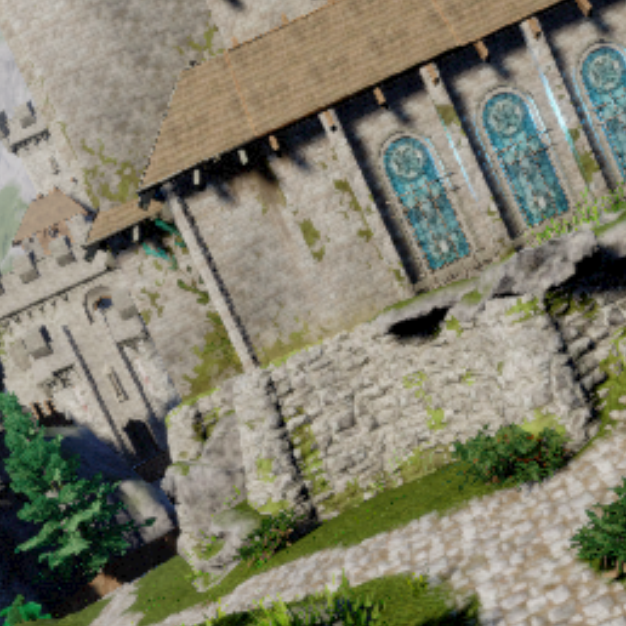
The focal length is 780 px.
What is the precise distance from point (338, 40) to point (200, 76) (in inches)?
165

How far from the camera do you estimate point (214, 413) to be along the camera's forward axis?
24.9 m

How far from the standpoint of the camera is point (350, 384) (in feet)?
70.3

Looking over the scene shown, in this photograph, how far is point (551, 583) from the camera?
10515 mm

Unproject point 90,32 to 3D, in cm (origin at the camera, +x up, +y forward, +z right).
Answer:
(854, 2607, -658)

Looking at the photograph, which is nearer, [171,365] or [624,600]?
[624,600]

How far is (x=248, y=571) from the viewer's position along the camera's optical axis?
19712mm

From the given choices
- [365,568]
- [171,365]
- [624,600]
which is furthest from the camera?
[171,365]

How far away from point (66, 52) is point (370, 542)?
1851 centimetres

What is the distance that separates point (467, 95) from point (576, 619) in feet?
51.8

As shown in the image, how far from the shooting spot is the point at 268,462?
69.0 feet

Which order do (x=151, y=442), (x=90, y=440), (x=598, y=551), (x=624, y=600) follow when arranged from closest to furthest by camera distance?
1. (x=624, y=600)
2. (x=598, y=551)
3. (x=90, y=440)
4. (x=151, y=442)

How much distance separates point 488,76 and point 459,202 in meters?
3.55

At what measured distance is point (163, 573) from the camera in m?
28.2

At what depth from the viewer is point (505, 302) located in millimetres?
16299

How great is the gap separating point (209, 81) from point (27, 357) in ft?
141

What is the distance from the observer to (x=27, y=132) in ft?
251

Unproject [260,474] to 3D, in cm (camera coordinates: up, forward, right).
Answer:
(-439, 2105, -128)

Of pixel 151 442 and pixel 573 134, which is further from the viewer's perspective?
pixel 151 442

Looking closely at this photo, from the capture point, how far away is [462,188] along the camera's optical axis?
21.6 meters

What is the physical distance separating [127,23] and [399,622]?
68.6ft

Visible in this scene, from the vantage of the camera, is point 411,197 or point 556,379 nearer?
point 556,379

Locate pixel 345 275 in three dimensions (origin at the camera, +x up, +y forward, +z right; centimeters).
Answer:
(100, 2202, 105)
